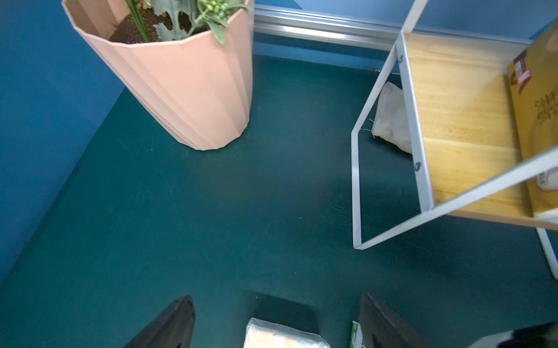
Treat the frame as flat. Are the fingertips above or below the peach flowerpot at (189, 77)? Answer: below
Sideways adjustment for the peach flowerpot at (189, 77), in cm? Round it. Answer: left 9
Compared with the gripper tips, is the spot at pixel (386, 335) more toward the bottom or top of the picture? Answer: bottom
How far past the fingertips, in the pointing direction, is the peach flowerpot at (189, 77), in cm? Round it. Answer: 17
